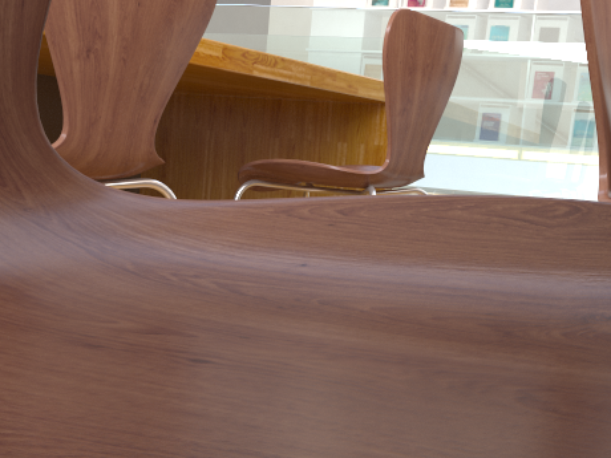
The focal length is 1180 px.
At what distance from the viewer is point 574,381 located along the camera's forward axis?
0.25 metres

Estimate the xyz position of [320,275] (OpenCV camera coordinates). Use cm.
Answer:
(0, 1, 36)

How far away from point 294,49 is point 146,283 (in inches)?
112

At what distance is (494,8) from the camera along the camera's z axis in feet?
29.4

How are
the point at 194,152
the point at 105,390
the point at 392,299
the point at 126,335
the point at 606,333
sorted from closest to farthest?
1. the point at 105,390
2. the point at 126,335
3. the point at 606,333
4. the point at 392,299
5. the point at 194,152

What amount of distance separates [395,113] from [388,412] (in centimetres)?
204

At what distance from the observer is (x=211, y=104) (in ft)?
10.3

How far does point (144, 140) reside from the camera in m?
1.53

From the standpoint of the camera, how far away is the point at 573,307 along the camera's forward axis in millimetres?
329

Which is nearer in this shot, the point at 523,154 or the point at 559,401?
the point at 559,401

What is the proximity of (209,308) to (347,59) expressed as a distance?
9.23 feet

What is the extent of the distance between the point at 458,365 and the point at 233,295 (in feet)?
0.30

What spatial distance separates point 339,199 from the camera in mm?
410

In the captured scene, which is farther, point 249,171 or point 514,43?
point 514,43

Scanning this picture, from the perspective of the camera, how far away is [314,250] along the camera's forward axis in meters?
0.38

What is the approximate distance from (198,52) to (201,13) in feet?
1.75

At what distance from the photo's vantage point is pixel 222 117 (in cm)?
312

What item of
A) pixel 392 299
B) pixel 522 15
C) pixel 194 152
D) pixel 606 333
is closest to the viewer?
pixel 606 333

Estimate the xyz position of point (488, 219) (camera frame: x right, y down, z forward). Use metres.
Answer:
(0.06, 0.00, 0.39)

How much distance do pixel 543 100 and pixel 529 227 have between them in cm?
258

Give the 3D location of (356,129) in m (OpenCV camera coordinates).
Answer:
(0.13, -0.25, 2.95)

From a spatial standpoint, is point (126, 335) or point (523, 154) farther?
point (523, 154)

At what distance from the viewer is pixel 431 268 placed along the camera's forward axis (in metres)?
0.37
